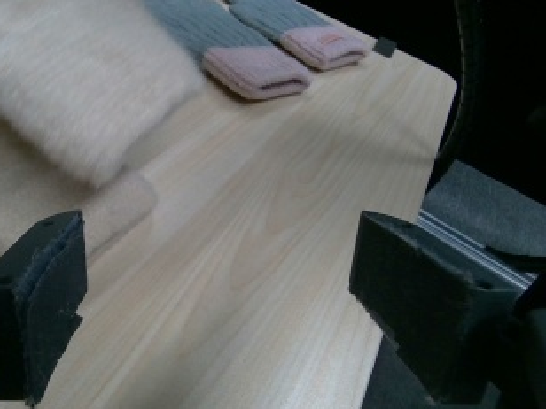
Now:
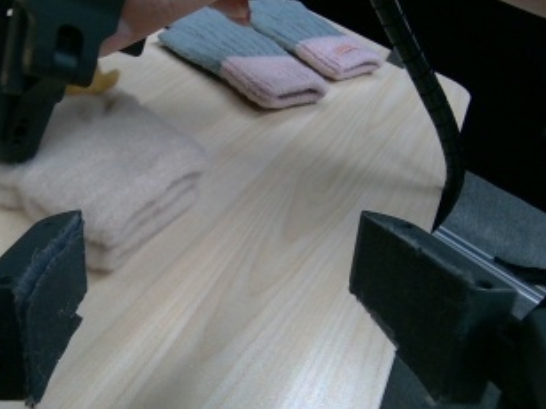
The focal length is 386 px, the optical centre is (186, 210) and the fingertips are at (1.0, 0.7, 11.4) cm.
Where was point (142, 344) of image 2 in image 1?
[119, 342]
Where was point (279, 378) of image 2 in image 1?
[260, 373]
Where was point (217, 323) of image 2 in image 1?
[196, 319]
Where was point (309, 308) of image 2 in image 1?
[292, 302]
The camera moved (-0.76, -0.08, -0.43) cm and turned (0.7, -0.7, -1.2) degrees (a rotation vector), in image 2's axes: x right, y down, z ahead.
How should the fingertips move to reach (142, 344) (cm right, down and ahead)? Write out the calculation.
Match in image 1: (119, 342)
Lens distortion: small
Corrected for the turn = (119, 342) rotated by (-0.7, 0.7, 1.2) degrees = (121, 346)
Shift in x = 121 - 142 = -21 px
Pixels from centre = 121 - 186 = -65 px
Depth = (focal length * move right - pixels from centre * move ahead) / shift = (386 * (-0.76) - (-65) * (-0.43)) / (-21) = (-293.36 - 27.95) / (-21) = -321.31 / (-21) = 15.3 cm
Right of the camera = (x - centre x) * depth / focal length = (142 - 186) * 15.3 / 386 = -1.7 cm
Down from the camera = (y - centre y) * depth / focal length = (344 - 210) * 15.3 / 386 = 5.3 cm
From the fingertips = (right, down, depth) - fingertips = (-1.7, 5.3, 15.3) - (1.0, 0.7, 11.4) = (-2.7, 4.6, 3.9) cm
Would the fingertips close on that exact spot? no
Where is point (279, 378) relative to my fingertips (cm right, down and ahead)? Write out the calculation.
Match in image 1: (260, 373)
Lens distortion: small
Corrected for the turn = (260, 373) rotated by (-0.7, 0.7, 1.2) degrees = (262, 381)
Shift in x = 262 - 279 = -17 px
Pixels from centre = 262 - 186 = 76 px
Depth = (focal length * move right - pixels from centre * move ahead) / shift = (386 * (-0.76) - 76 * (-0.43)) / (-17) = (-293.36 - (-32.68)) / (-17) = -260.68 / (-17) = 15.3 cm
Right of the camera = (x - centre x) * depth / focal length = (279 - 186) * 15.3 / 386 = 3.7 cm
Down from the camera = (y - centre y) * depth / focal length = (378 - 210) * 15.3 / 386 = 6.7 cm
From the fingertips = (right, down, depth) - fingertips = (3.7, 6.7, 15.3) - (1.0, 0.7, 11.4) = (2.7, 6.0, 3.9) cm
Would the fingertips close on that exact spot? no
